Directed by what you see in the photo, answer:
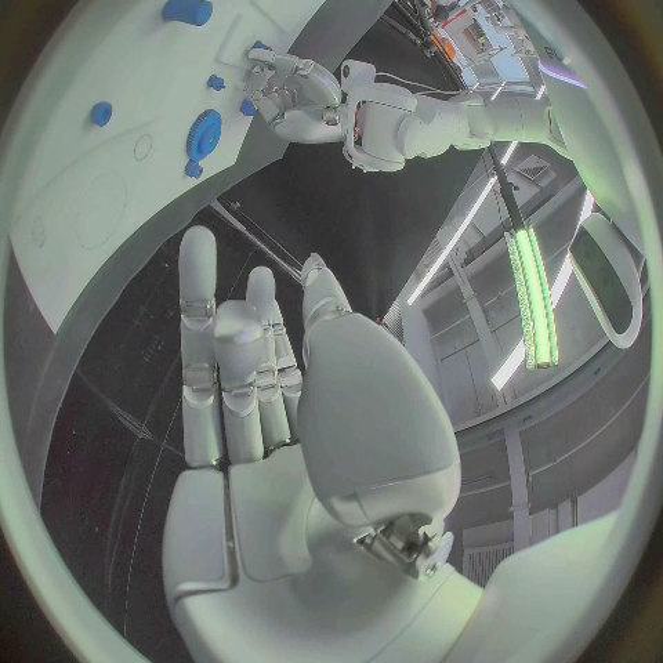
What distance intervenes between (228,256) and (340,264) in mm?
715

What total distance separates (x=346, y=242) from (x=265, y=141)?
0.82 metres

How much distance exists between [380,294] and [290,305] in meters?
0.76

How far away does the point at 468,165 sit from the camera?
97.6 cm

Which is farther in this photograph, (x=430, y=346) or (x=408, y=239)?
(x=430, y=346)

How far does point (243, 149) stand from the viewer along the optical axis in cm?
30.8

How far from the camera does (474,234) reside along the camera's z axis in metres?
2.36

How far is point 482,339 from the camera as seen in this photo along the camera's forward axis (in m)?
1.70

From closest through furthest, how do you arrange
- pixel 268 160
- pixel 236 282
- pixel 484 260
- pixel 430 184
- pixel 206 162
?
pixel 206 162 → pixel 268 160 → pixel 236 282 → pixel 430 184 → pixel 484 260

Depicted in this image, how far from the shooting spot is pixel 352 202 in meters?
1.04

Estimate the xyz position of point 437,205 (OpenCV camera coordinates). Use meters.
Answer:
(0.824, -0.741, 1.110)

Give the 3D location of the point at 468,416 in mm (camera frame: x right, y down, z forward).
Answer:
(1847, 885, 1880)

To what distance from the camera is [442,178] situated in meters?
1.02

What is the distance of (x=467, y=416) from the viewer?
1890mm

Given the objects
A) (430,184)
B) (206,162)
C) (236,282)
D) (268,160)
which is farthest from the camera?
(430,184)

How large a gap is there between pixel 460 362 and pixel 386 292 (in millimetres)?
1797

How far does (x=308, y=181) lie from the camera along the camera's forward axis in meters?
0.93

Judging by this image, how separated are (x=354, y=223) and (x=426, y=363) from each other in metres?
1.86

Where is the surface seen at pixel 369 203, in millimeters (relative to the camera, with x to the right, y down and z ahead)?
(280, -645, 1060)

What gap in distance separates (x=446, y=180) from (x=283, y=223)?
3.937 ft

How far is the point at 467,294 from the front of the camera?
2037mm

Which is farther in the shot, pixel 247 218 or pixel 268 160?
pixel 247 218

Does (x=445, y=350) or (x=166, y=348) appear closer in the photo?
(x=166, y=348)
